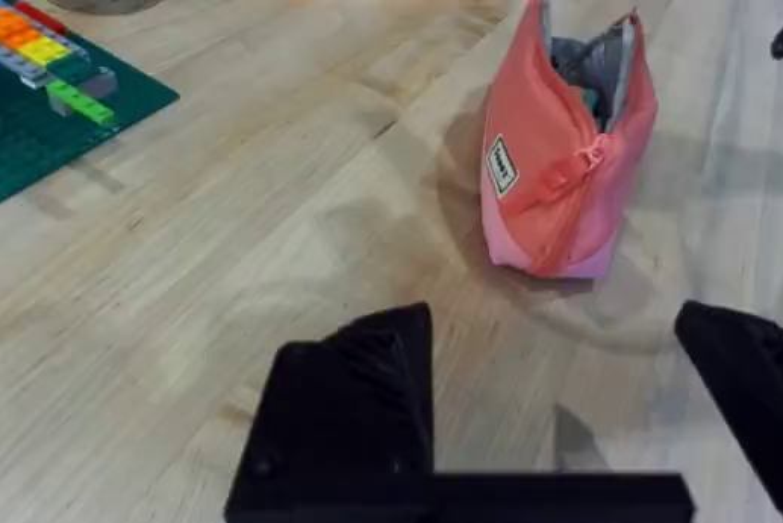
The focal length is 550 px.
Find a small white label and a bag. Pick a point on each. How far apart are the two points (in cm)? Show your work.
Small white label: at (503, 173), depth: about 33.5 cm
Bag: at (567, 135), depth: about 29.1 cm
Offset across the image: about 3.0 cm
Depth offset = 33.5 - 29.1 = 4.4 cm
Distance = sqrt(offset across the image^2 + depth offset^2) = sqrt(3.0^2 + 4.4^2) = 5.3 cm
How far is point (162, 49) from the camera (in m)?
0.378
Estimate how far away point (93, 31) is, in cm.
36.9
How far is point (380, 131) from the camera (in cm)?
38.8
